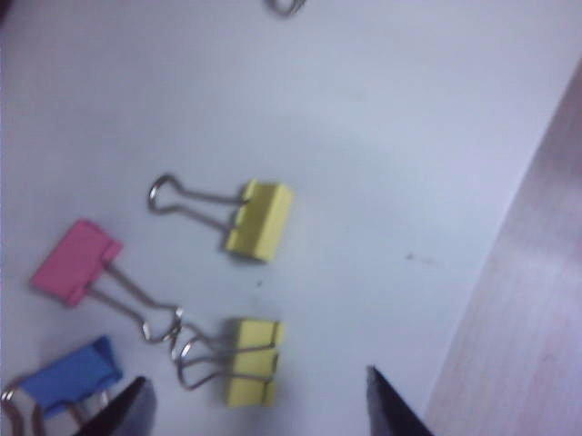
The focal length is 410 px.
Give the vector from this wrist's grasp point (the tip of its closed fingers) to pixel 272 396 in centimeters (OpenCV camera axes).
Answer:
(0.1, 2.0, 4.0)

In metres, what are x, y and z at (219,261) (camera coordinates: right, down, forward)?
(-0.027, 0.015, 0.143)

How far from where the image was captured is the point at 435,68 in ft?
0.50

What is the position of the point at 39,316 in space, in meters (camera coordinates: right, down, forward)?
(-0.088, 0.033, 0.141)

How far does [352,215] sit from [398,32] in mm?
73

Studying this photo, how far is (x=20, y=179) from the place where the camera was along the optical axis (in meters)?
0.15

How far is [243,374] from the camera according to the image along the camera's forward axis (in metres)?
0.13

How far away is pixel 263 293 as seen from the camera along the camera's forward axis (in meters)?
0.14

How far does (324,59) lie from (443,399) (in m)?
0.16

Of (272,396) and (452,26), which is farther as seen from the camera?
(452,26)

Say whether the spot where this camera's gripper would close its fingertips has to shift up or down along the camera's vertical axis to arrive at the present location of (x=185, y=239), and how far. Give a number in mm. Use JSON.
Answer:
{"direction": "up", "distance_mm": 31}

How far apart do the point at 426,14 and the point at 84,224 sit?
0.15 meters

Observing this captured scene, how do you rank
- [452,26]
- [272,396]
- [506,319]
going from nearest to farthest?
[272,396]
[452,26]
[506,319]

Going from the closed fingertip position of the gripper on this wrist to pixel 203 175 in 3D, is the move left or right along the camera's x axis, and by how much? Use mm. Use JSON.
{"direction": "left", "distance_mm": 25}

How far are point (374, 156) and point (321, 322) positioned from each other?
0.06 m

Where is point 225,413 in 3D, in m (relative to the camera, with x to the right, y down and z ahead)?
(-0.024, 0.063, 0.135)

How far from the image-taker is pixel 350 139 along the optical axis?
15.0 centimetres

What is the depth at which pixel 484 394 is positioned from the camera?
18.8 centimetres

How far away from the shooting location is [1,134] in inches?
6.02

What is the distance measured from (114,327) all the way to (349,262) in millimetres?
83

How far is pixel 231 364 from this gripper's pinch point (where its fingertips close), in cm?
4.1

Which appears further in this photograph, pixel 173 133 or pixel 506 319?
pixel 506 319

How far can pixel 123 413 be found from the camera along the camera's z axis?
82 millimetres

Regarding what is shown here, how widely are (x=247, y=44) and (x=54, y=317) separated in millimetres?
119

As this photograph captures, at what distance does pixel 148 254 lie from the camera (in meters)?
0.14

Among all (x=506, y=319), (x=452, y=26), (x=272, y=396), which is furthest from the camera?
(x=506, y=319)
